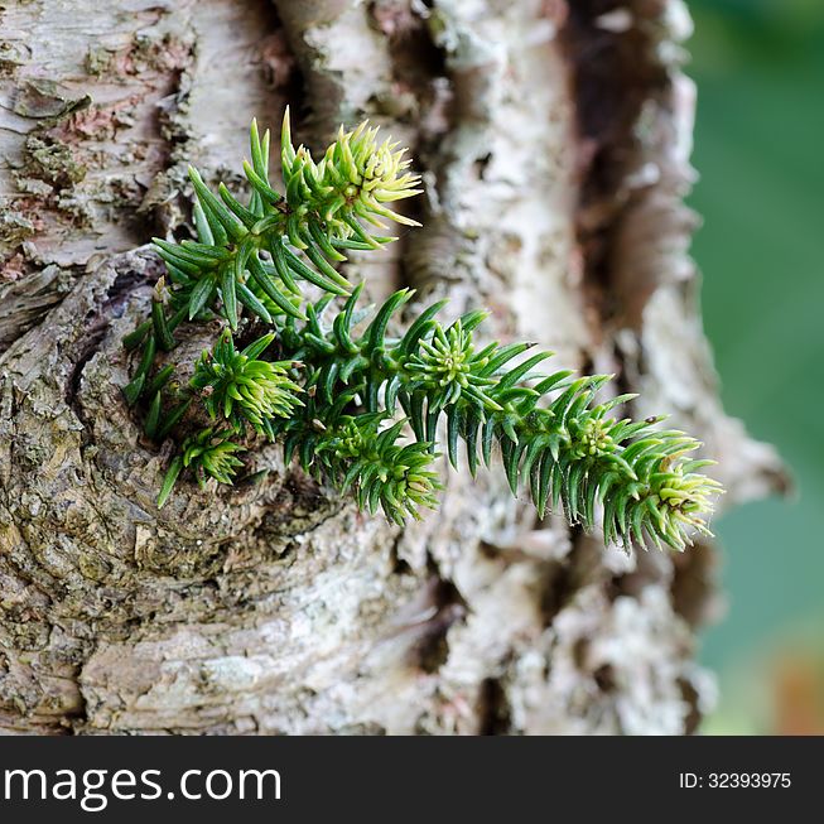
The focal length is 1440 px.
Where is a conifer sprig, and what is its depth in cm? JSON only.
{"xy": [377, 372], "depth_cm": 35.8}
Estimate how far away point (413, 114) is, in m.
0.444
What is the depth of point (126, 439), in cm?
37.4
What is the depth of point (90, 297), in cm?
38.4
